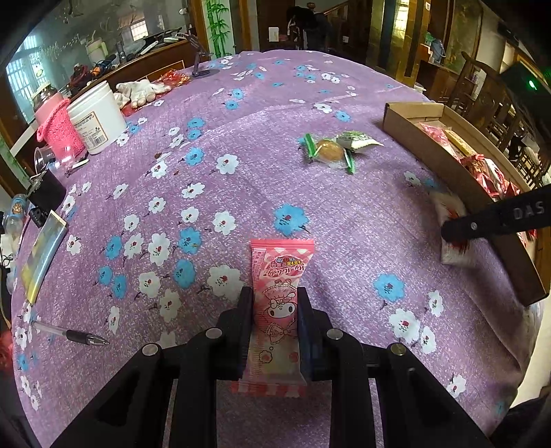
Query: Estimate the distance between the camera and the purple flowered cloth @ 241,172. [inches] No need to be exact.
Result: about 7 inches
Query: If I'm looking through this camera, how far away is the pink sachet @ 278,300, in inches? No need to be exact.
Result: about 4 inches
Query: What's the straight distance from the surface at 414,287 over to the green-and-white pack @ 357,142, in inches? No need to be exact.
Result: about 5 inches
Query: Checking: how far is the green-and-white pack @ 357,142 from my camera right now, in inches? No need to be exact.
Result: about 7 inches
